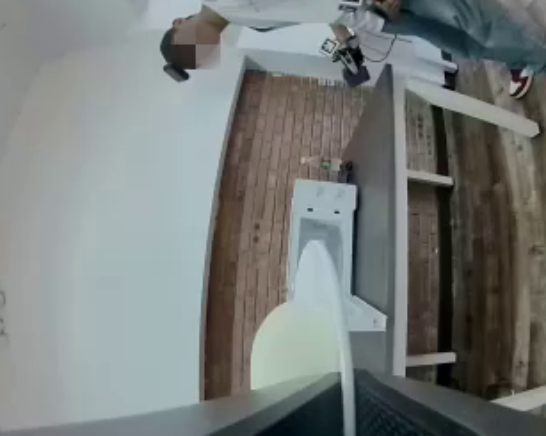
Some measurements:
Question: is the surface at (148, 244) further away than 9 ft from cam
Answer: No.

Question: 1 ft — is the surface at (541, 214) closer than that to the camera?
Answer: No.

Question: which is nearer, the surface at (370, 48) or the surface at (495, 102)
Answer: The surface at (495, 102).

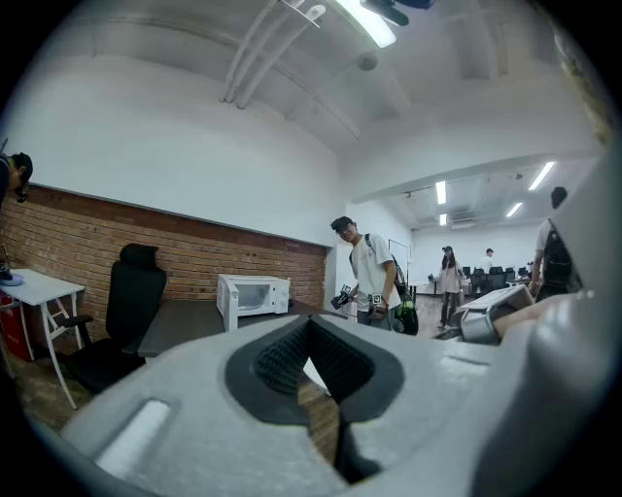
Question: is the surface at (183, 159) further away than 6.5 ft from cam
Answer: No.

Question: 1.8 ft — is the microwave at (251, 294) closer than that to the camera?
Answer: No.

Question: which is nearer, the surface at (234, 196) or the surface at (322, 264)
Answer: The surface at (234, 196).

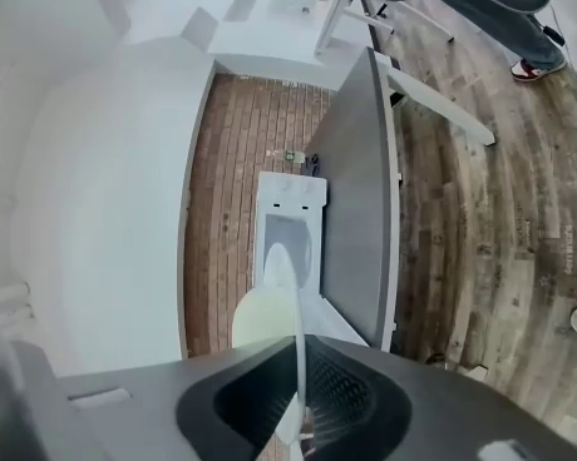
Question: is the surface at (260, 117) further away than 7 ft from cam
Answer: No.

Question: 5.5 ft — is the surface at (146, 268) closer than that to the camera?
Answer: Yes.

Question: which is nearer, the surface at (252, 114) or the surface at (183, 346)
Answer: The surface at (183, 346).

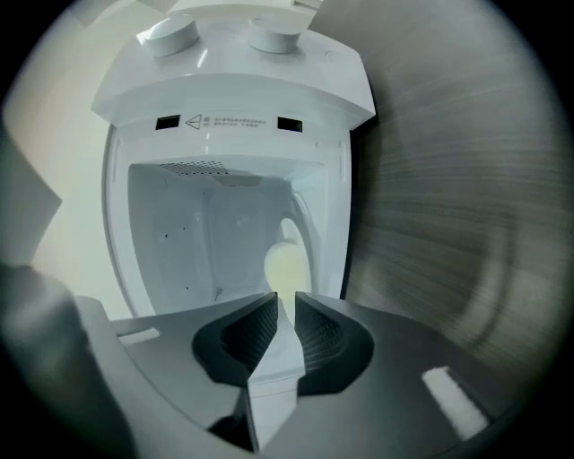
Question: is the surface at (242, 118) further away than 0.1 ft from cam
Answer: Yes.

Question: 0.2 ft — is the surface at (356, 109) closer than that to the camera?
Answer: No.

Question: which is nearer, the surface at (339, 159) or the surface at (252, 230)
Answer: The surface at (339, 159).

